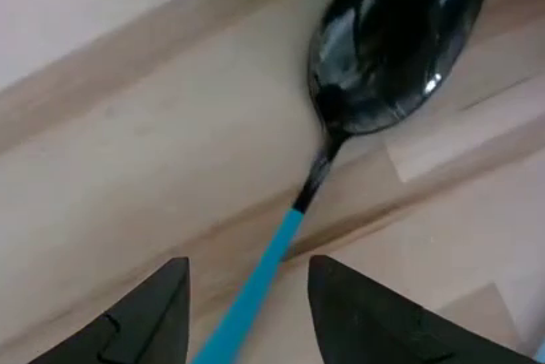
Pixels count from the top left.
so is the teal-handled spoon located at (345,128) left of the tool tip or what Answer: no
